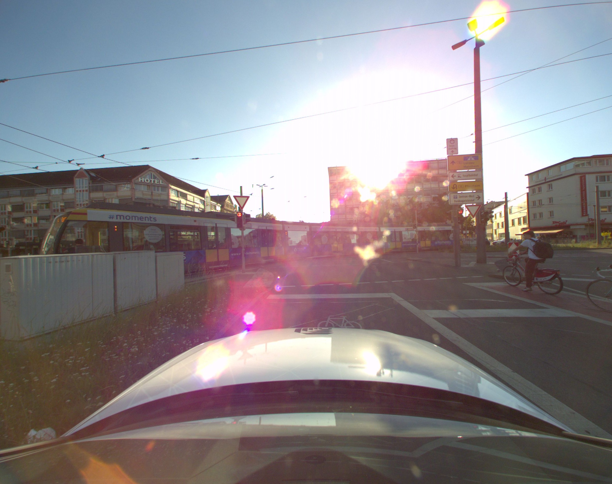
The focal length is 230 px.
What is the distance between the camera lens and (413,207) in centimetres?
4738

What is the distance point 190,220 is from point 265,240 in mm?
5673

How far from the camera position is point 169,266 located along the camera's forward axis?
5385 mm

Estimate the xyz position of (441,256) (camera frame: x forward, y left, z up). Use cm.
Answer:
(1963, -1124, -132)

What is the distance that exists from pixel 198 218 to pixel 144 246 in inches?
112

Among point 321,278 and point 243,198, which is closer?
point 321,278

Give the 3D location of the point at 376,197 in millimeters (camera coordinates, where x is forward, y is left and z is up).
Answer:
(54222, -15657, 10099)

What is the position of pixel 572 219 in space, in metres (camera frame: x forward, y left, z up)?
(43.92, -50.26, 4.01)

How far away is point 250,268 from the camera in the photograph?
14.2 metres

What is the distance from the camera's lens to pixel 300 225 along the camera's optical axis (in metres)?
19.9

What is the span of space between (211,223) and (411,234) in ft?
74.3

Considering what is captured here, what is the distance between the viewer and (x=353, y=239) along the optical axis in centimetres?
2437

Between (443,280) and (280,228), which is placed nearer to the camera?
(443,280)

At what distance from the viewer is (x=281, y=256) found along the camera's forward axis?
58.4ft

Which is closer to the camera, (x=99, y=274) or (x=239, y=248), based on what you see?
(x=99, y=274)

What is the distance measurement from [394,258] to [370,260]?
8.83 feet

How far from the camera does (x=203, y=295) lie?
17.0 ft

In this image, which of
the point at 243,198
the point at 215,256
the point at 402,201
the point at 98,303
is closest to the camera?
the point at 98,303

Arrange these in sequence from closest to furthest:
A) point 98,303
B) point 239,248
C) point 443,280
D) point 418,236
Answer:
1. point 98,303
2. point 443,280
3. point 239,248
4. point 418,236

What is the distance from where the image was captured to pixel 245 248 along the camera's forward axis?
1468 cm

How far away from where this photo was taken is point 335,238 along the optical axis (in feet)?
73.4

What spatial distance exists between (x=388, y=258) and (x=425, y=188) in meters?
41.7

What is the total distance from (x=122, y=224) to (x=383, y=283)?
1217 cm
